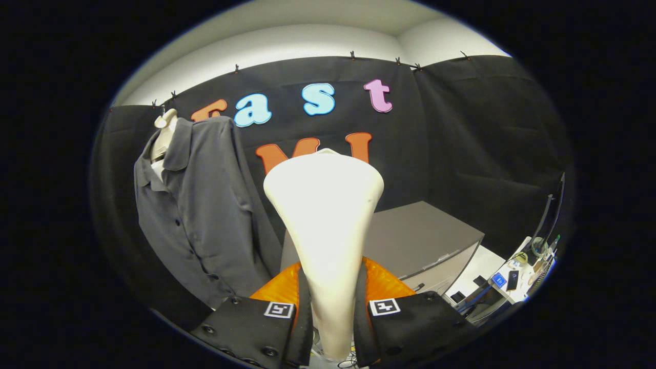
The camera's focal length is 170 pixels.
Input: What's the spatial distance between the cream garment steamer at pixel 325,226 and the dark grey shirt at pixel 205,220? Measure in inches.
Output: Roughly 12.6 inches in a straight line.
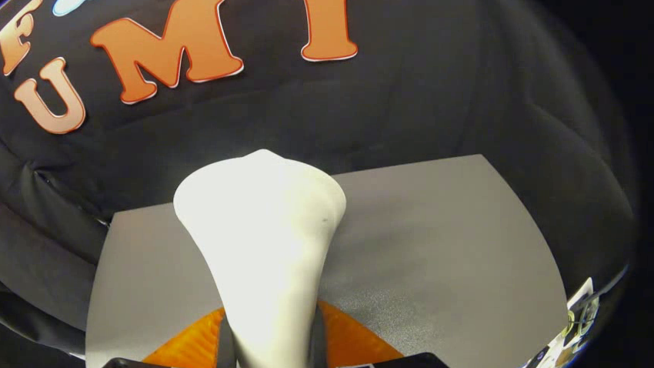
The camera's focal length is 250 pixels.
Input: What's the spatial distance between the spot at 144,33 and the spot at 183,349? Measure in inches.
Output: Roughly 29.0 inches in a straight line.
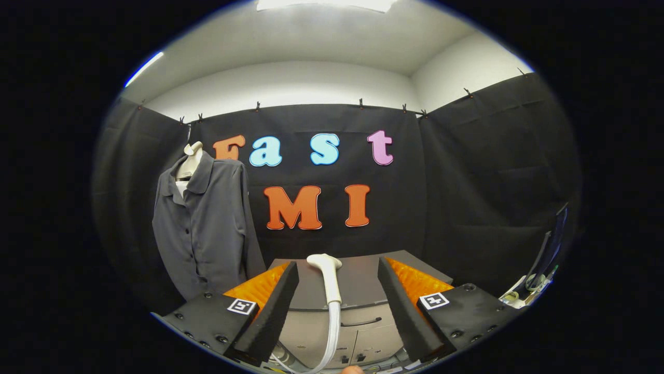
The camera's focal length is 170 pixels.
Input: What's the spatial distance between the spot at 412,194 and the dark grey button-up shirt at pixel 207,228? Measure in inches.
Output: Roughly 48.2 inches in a straight line.
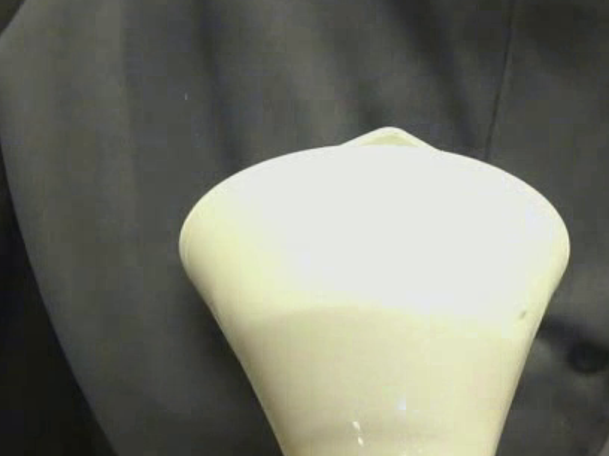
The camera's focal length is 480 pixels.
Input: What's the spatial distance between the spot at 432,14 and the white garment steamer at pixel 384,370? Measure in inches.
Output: Roughly 5.4 inches in a straight line.
